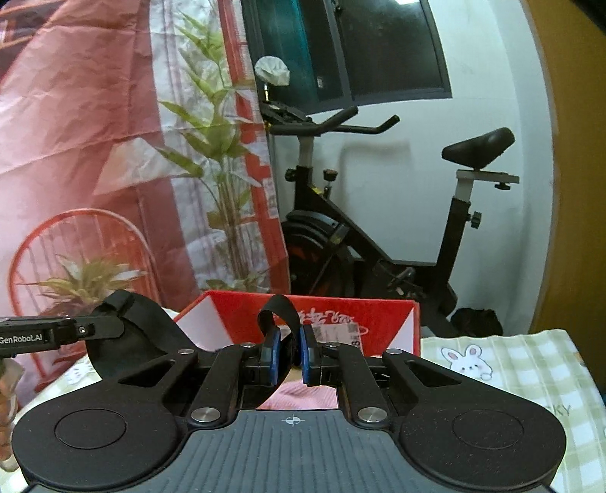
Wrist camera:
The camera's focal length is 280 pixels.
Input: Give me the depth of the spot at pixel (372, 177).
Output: 1154 mm
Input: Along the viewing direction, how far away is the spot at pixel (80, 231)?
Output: 530 mm
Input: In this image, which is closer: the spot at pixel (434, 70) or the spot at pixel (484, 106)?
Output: the spot at pixel (484, 106)
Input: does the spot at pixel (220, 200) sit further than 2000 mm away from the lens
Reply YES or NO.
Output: NO
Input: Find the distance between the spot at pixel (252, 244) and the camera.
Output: 969 mm
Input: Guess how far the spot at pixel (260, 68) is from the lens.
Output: 1222 mm
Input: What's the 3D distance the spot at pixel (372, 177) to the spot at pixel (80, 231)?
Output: 1098 mm
